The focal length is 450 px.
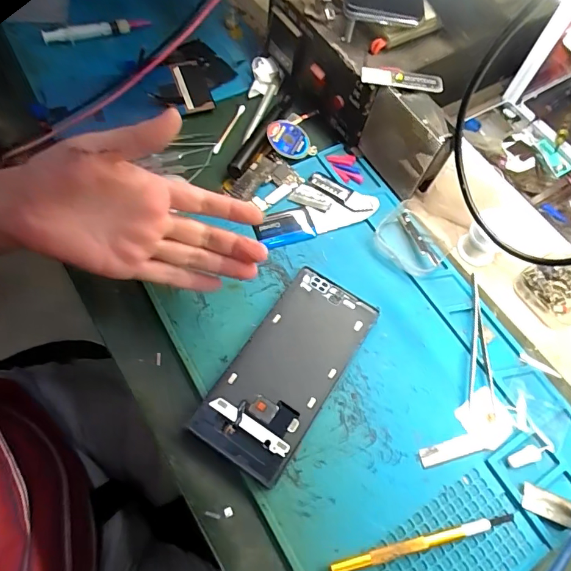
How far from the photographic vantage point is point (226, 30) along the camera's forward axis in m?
0.538

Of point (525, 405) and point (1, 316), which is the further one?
point (1, 316)

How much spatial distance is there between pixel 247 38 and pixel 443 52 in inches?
9.74

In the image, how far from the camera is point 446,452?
340 millimetres

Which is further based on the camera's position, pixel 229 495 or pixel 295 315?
pixel 295 315

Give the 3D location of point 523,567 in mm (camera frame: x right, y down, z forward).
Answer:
(164, 193, 309)

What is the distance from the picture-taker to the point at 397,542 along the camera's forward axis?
307 mm

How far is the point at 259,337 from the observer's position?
361 millimetres

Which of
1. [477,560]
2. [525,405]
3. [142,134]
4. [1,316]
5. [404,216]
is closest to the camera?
[142,134]

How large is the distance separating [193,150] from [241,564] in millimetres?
347

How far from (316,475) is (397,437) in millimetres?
69

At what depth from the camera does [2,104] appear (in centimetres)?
45.2

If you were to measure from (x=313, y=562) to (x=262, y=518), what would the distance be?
44 millimetres

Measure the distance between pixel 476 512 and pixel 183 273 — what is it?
27.5cm

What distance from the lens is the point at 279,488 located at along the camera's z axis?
0.318 meters

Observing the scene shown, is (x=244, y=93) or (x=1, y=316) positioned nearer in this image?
(x=244, y=93)

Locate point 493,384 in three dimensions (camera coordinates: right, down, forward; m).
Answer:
(0.168, 0.080, 0.364)

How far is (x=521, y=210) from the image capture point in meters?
0.439

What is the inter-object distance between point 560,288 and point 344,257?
198 millimetres

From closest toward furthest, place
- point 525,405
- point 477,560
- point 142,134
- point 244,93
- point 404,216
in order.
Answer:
point 142,134 < point 477,560 < point 525,405 < point 404,216 < point 244,93

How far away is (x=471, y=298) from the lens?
398mm

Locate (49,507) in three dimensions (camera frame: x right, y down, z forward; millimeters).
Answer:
(-203, 190, 387)

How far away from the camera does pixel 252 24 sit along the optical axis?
0.553 meters
